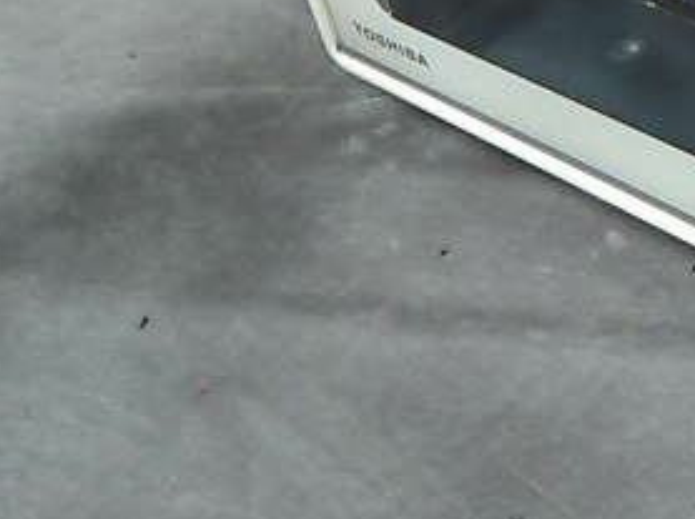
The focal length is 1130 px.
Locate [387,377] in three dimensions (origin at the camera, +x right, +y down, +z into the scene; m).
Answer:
(0.015, 0.045, 0.428)

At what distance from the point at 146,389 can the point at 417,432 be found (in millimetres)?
114

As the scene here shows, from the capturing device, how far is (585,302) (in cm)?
42.5

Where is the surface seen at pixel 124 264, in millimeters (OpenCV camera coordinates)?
(-95, 2, 503)

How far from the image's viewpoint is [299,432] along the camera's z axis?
422mm

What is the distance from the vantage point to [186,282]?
1.597 ft

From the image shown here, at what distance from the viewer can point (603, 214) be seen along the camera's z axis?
0.450 m

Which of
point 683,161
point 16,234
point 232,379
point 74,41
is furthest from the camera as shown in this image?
point 74,41

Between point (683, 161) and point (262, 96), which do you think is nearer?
point (683, 161)

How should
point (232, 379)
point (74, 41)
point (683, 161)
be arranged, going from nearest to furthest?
point (683, 161)
point (232, 379)
point (74, 41)

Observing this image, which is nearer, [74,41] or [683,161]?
[683,161]

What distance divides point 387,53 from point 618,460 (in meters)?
0.206

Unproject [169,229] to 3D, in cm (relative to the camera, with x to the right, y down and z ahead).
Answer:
(-7.7, -1.3, 51.0)

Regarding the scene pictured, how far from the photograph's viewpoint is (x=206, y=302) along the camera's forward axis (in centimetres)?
47.6

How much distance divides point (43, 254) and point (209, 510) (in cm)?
16.4

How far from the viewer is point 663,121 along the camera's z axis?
1.255 feet

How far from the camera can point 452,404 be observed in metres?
0.412

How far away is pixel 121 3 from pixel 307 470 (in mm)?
322

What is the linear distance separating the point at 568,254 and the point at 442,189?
0.068 meters

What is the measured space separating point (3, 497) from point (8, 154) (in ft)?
0.640

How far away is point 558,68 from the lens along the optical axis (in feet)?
1.375

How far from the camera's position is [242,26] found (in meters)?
0.590

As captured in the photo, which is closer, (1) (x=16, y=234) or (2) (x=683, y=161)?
(2) (x=683, y=161)
